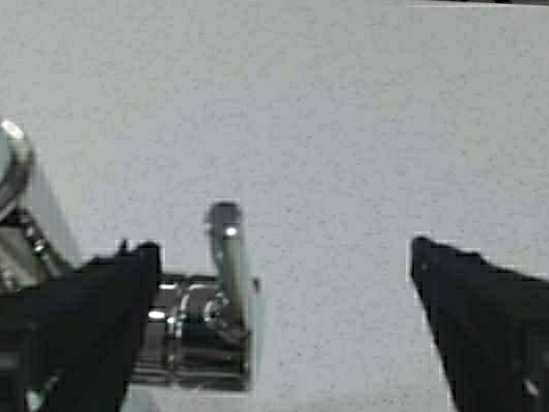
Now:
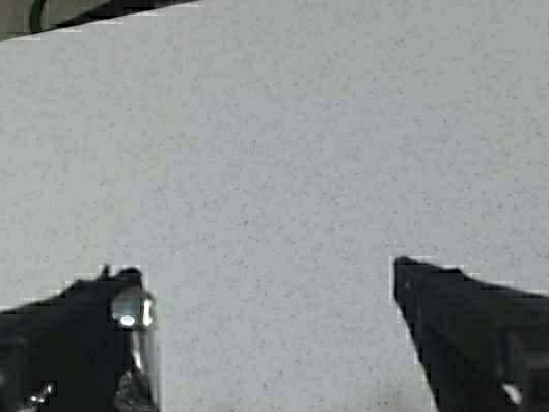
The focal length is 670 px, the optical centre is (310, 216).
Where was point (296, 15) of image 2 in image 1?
[370, 29]
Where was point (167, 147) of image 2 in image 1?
[228, 124]
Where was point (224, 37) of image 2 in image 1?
[299, 34]
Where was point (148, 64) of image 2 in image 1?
[221, 42]
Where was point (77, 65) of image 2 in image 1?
[151, 26]
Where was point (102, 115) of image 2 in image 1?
[169, 79]
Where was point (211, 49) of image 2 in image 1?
[284, 42]
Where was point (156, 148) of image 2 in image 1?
[217, 122]
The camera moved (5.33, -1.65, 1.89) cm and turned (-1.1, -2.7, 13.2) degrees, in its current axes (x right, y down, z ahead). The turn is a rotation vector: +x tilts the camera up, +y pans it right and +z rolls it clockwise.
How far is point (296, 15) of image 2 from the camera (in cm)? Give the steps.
Match in image 1: (370, 29)
Lens distortion: small
Corrected for the turn = (370, 29) rotated by (1.1, 2.7, -13.2) degrees = (356, 2)
Disparity in x = 356 - 296 = 60 px
Pixels from centre = 356 - 310 = 46 px
Depth = (focal length * move right - pixels from centre * move ahead) / disparity = (670 * 5.33 - 46 * 1.89) / 60 = (3571.1 - 86.94) / 60 = 3484.16 / 60 = 58.1 cm
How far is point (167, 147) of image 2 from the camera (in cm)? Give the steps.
Match in image 1: (228, 124)
Lens distortion: small
Corrected for the turn = (228, 124) rotated by (1.1, 2.7, -13.2) degrees = (239, 129)
Disparity in x = 239 - 167 = 72 px
Pixels from centre = 239 - 310 = -71 px
Depth = (focal length * move right - pixels from centre * move ahead) / disparity = (670 * 5.33 - (-71) * 1.89) / 72 = (3571.1 - (-134.19)) / 72 = 3705.29 / 72 = 51.5 cm
